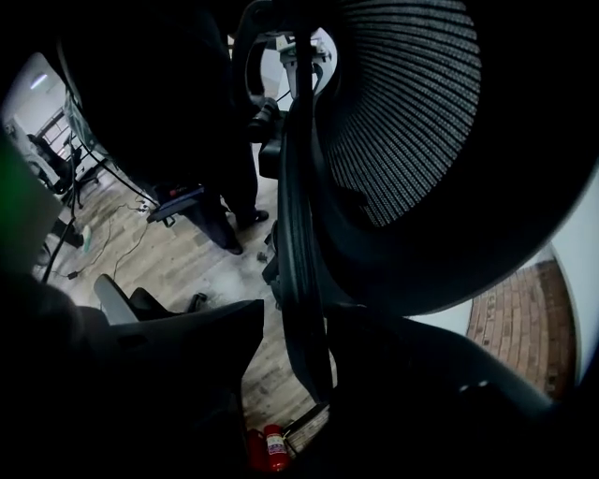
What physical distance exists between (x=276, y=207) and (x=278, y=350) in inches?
46.70

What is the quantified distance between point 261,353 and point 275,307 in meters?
0.35

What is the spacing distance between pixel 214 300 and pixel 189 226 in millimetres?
654

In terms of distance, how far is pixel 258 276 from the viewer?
102.4 cm

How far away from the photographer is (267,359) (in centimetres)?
79.8

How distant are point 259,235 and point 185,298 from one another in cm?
75.5

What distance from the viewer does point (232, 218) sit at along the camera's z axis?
1170 millimetres

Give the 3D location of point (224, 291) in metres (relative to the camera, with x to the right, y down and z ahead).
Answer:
(-0.523, 0.413, 0.915)

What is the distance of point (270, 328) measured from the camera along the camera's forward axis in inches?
35.21

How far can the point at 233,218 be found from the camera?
117.2cm

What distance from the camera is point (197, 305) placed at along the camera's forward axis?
2.541ft

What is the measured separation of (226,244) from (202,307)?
19.25 inches

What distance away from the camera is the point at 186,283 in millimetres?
861

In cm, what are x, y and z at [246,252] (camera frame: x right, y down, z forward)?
(-39.6, 14.2, 107.6)

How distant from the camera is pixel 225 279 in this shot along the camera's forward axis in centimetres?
95.1

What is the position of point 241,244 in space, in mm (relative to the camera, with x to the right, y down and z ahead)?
(-446, 84, 1087)

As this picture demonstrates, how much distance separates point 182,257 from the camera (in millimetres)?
927
